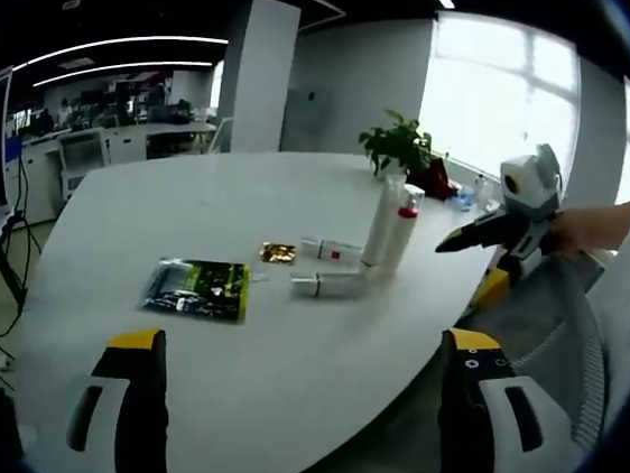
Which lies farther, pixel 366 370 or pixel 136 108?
pixel 136 108

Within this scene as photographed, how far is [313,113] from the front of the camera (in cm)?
330.2

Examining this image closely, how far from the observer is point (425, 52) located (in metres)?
1.867

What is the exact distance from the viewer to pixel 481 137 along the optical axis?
180.2cm

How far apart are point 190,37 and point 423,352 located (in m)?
5.721

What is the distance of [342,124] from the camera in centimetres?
299.3

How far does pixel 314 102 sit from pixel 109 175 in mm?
3252

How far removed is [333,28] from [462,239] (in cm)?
390.4

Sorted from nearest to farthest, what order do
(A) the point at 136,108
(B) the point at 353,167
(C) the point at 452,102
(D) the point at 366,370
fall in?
(D) the point at 366,370 → (B) the point at 353,167 → (C) the point at 452,102 → (A) the point at 136,108

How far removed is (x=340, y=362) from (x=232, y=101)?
2.969 metres

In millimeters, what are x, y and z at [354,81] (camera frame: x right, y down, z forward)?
(557, -2060, 2650)

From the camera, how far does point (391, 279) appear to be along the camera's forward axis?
0.426 meters

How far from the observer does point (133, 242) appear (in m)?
0.367

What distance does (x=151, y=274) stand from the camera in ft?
1.036

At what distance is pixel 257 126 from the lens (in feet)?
8.943

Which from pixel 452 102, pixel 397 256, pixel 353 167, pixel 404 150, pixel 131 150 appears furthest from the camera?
pixel 452 102

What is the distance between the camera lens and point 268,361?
0.245m

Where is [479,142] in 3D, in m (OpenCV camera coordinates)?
(1.680, -0.917, 1.841)

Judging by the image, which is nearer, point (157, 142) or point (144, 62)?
point (157, 142)

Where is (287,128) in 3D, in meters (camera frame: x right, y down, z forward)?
(-0.462, -1.858, 3.768)

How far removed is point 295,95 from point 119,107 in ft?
11.392

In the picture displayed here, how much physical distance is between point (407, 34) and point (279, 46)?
162.0cm

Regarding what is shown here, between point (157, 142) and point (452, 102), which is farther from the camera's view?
point (157, 142)
